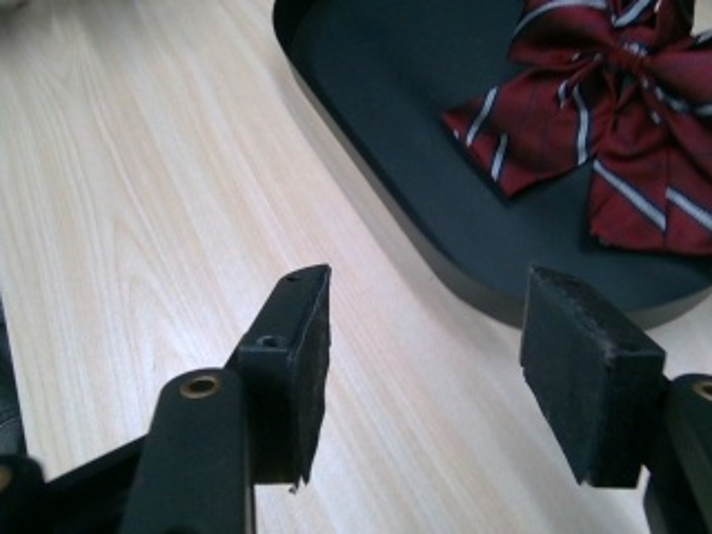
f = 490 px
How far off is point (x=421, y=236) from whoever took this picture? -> 19.9 centimetres
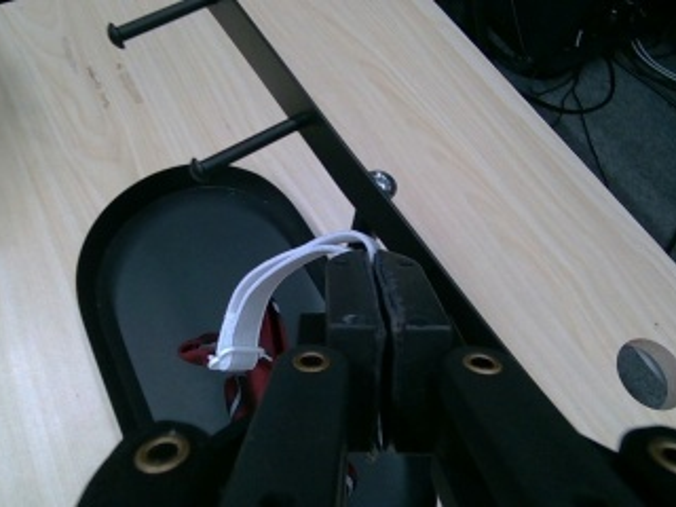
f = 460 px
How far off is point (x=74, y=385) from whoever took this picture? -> 28.5 centimetres
